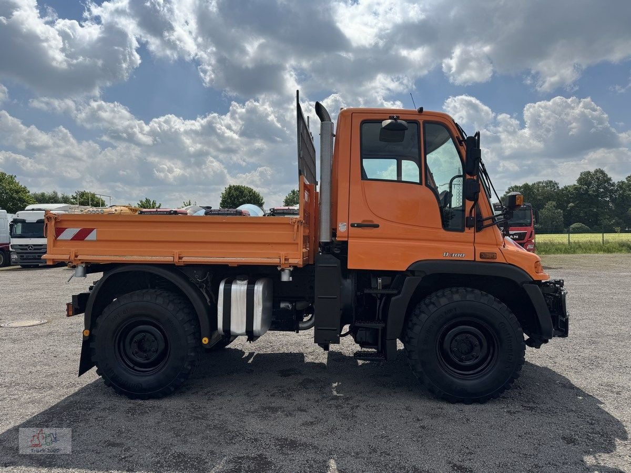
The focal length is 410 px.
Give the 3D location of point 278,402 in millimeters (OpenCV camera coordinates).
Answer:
(-373, 1698, 4160)

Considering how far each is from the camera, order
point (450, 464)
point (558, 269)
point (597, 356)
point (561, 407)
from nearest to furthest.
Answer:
point (450, 464)
point (561, 407)
point (597, 356)
point (558, 269)

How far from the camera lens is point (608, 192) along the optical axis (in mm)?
77188

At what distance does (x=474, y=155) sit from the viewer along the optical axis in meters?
4.02

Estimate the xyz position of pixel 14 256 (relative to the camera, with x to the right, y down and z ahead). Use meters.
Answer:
(-14.51, 0.95, 19.69)

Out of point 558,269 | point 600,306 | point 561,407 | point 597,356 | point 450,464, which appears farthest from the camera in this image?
point 558,269

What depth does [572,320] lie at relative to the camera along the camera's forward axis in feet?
25.9

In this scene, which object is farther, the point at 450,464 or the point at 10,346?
the point at 10,346

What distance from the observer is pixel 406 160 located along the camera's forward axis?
4277 millimetres

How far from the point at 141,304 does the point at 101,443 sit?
1.31 meters

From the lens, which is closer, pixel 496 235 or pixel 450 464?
pixel 450 464

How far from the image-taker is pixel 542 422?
3.75 m

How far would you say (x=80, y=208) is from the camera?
18.7 m

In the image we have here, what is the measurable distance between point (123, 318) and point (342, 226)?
2472 mm

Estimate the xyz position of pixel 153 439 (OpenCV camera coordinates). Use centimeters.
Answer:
(-136, 171, 342)

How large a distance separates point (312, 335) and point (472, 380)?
3.36 metres

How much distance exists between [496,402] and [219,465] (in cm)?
283

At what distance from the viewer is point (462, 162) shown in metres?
4.27

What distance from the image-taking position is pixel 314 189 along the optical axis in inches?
204

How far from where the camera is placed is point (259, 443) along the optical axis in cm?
335

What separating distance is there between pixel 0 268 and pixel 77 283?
914 centimetres

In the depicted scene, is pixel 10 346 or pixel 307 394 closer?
pixel 307 394

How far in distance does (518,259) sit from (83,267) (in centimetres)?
457
